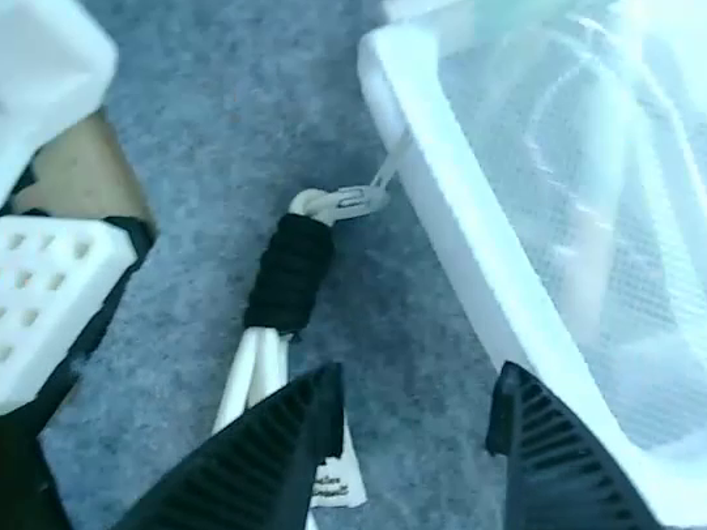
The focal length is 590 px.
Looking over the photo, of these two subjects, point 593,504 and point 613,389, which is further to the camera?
point 613,389

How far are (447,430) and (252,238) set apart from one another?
7.6 cm

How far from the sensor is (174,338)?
166mm

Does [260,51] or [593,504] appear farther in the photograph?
[260,51]

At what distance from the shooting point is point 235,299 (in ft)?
0.545

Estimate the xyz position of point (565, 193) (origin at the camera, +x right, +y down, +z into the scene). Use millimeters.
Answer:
(59, -20, 163)

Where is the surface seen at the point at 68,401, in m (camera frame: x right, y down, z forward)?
(-0.078, 0.037, 0.166)

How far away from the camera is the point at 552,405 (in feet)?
0.353

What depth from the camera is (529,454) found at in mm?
94

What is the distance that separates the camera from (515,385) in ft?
0.374

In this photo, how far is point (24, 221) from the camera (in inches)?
6.17

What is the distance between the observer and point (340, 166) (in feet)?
0.555

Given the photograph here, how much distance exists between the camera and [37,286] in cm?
15.3

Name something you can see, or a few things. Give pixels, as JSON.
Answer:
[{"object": "translucent mesh pouch", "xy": [631, 217]}]

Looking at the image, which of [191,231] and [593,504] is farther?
[191,231]

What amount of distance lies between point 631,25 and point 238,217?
4.97 inches

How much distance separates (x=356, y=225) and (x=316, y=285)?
2.1cm
